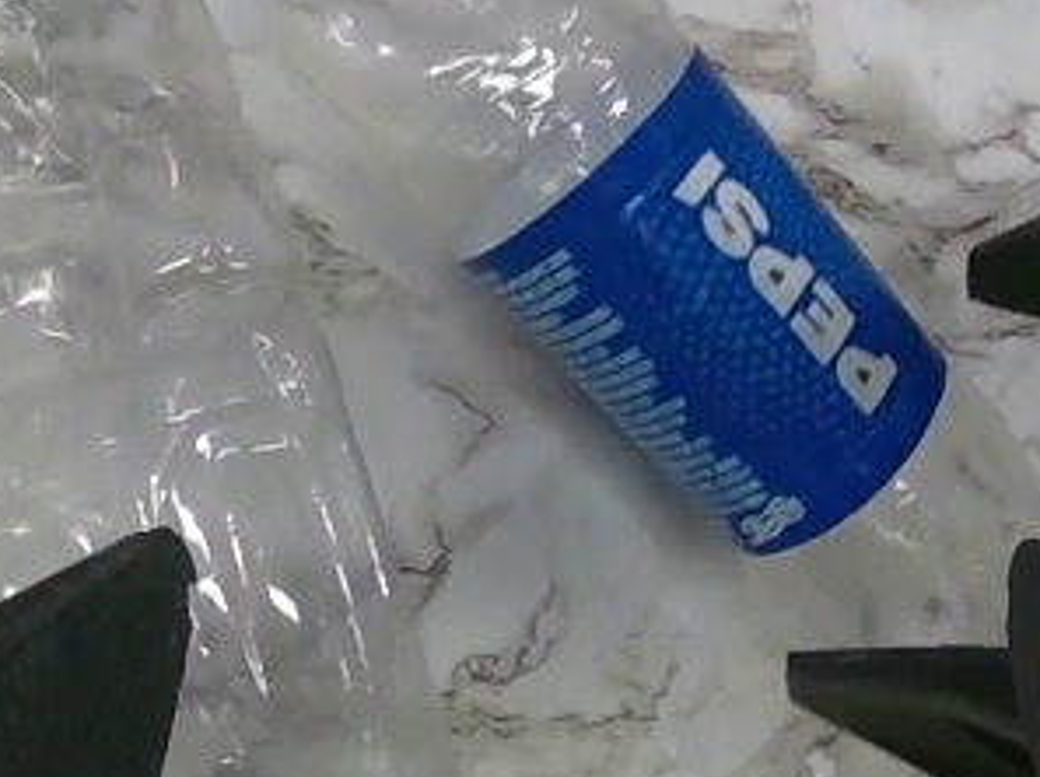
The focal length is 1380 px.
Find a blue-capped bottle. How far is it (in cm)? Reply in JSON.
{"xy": [474, 12], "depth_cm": 22.5}
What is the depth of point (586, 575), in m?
0.28
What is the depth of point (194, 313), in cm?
22.8
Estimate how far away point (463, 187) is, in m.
0.23
